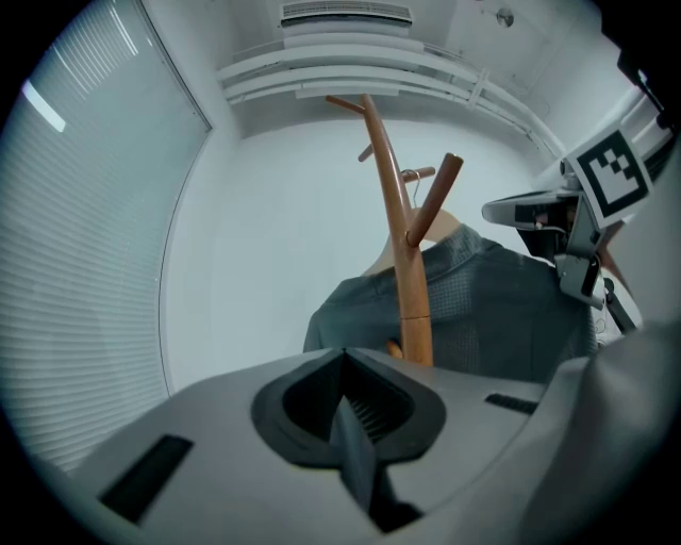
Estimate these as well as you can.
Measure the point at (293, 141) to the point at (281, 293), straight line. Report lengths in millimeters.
Somewhere around 939 millimeters.
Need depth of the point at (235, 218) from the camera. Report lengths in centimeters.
I'd estimate 72.7 centimeters.
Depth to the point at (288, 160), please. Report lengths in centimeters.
Maybe 79.8 centimeters.
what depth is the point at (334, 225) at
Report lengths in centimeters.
I'd estimate 70.0 centimeters.
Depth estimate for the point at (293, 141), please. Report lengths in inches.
The depth is 32.9 inches.
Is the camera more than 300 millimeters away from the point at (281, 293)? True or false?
true
